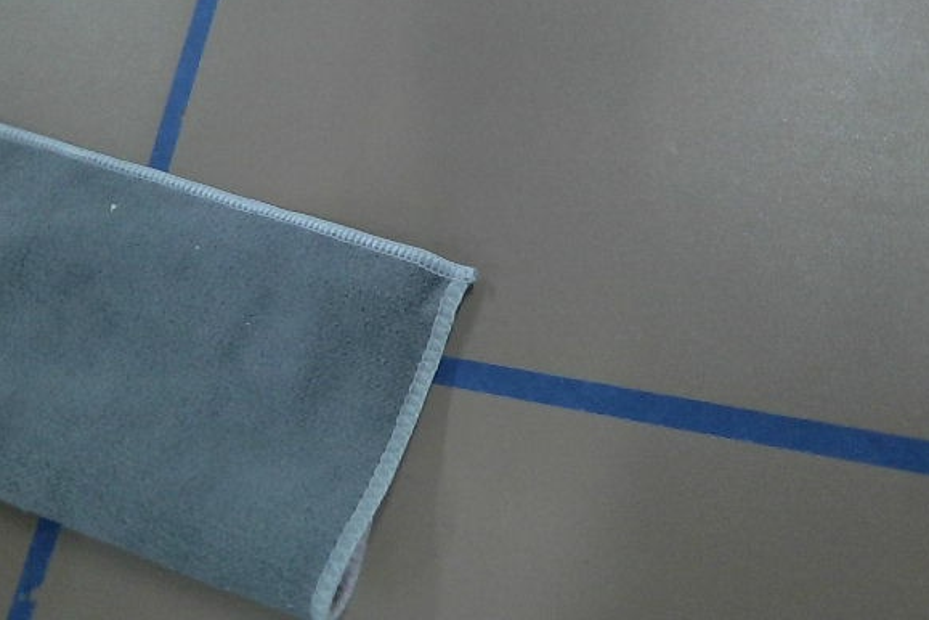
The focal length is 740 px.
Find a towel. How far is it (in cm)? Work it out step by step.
Pixel: (217, 355)
Edge pixels: (131, 550), (238, 196)
Apparent span = √((238 − 131)² + (550 − 196)²) = 370 px
True span ≈ 13.1 cm
Depth = focal length × true span / apparent span = 740 × 13.1 / 370 = 26.2 cm
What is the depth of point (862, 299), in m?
0.236
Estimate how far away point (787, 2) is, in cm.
26.9
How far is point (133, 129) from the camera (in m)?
0.312
